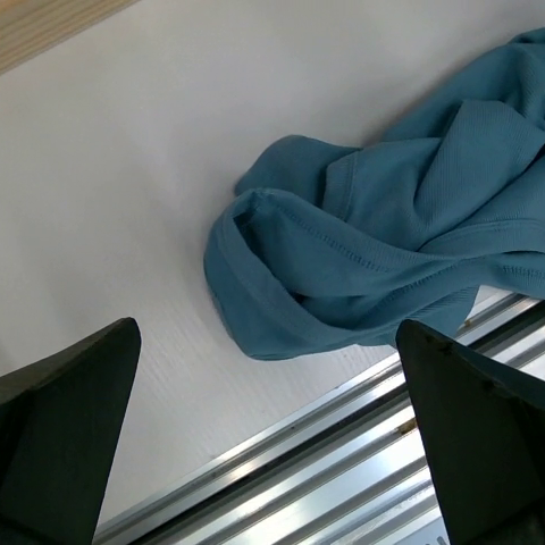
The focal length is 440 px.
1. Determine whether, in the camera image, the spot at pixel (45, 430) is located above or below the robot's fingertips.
below
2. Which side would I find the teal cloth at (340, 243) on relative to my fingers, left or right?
right
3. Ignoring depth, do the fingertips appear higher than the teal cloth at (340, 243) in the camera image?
no
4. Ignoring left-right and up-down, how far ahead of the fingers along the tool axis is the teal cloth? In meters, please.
0.097
